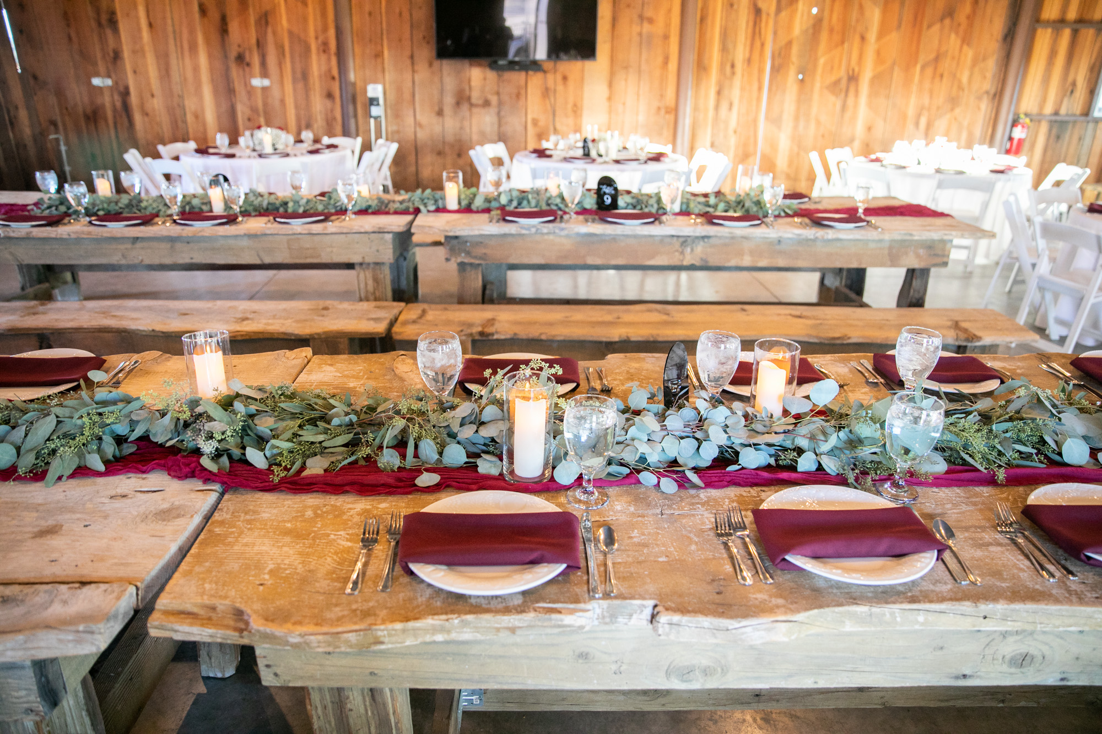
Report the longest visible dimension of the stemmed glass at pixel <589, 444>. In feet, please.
about 0.6 feet
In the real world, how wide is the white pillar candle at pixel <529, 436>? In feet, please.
about 0.2 feet
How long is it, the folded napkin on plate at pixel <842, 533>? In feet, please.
about 0.8 feet
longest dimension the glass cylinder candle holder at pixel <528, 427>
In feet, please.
about 0.6 feet
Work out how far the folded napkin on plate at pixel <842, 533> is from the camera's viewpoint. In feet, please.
about 4.5 feet
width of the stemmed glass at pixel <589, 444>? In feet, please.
about 0.2 feet
